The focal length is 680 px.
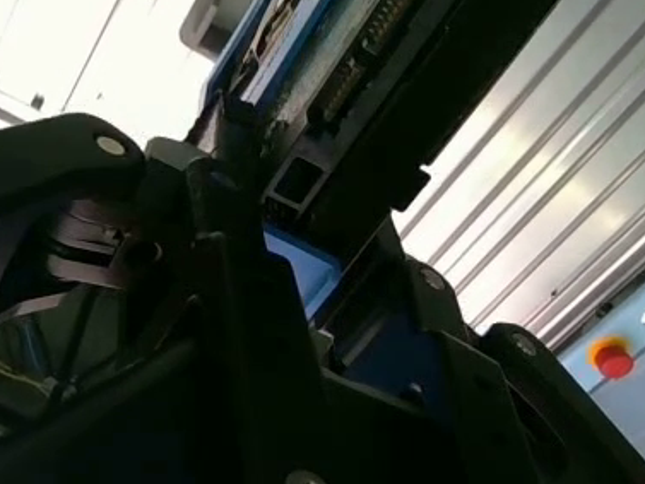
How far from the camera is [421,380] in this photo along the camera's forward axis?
0.103 meters

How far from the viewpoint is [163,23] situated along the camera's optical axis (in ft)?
1.588

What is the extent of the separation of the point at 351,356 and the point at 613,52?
0.479 metres

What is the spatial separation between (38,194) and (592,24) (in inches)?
20.01

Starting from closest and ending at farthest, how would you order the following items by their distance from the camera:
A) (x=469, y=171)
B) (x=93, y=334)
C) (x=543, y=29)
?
(x=543, y=29) → (x=469, y=171) → (x=93, y=334)

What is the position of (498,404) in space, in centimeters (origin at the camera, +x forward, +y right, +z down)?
(9.7, 2.4, 2.2)

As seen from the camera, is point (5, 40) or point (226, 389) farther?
point (5, 40)

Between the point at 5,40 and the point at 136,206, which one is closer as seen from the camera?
the point at 136,206

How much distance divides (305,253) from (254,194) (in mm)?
16

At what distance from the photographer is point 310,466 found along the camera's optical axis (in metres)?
0.070

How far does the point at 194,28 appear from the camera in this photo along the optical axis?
18.89 inches

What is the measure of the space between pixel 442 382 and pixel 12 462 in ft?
0.193

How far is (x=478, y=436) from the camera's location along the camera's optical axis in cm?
8.9

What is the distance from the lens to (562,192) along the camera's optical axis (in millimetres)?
591

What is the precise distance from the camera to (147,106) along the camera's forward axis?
0.519 metres

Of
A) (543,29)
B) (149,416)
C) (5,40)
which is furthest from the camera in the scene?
(543,29)

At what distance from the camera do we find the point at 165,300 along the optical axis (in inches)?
3.89

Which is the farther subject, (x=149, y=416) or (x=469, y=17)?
(x=469, y=17)

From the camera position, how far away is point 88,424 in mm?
68

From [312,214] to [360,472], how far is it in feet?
0.195

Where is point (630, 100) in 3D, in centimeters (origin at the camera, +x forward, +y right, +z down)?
(54.8, 23.8, -11.1)

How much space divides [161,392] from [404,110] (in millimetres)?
68

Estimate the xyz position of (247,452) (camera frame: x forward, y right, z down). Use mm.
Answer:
(68, -8, 21)
